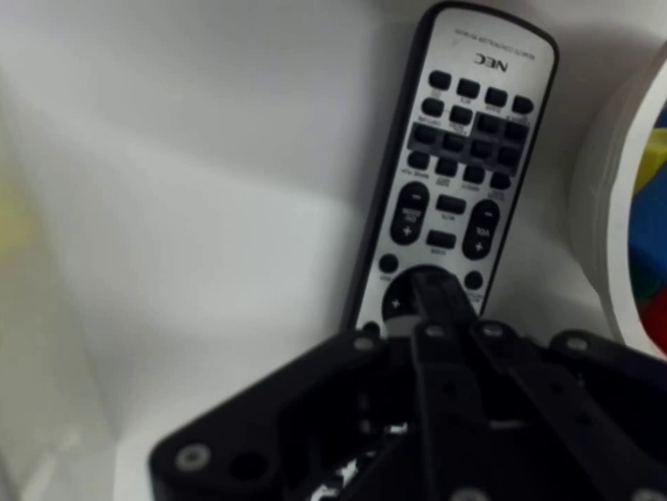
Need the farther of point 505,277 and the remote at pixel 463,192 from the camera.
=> point 505,277
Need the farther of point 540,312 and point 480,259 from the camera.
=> point 540,312
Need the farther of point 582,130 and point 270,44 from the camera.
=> point 582,130
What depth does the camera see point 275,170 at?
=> 18.1 cm
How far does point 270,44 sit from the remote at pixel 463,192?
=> 8.2 cm
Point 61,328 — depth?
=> 17.6 cm
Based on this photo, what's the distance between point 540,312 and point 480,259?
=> 5.6 cm
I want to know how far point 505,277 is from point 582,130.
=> 6.6 cm
